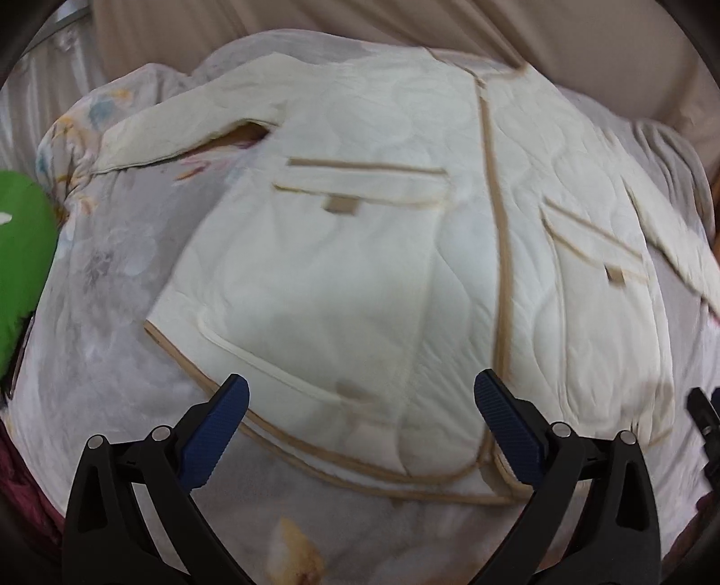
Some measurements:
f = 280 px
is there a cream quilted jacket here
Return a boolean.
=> True
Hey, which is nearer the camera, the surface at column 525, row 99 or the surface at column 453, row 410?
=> surface at column 453, row 410
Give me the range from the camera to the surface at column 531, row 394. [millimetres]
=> 161
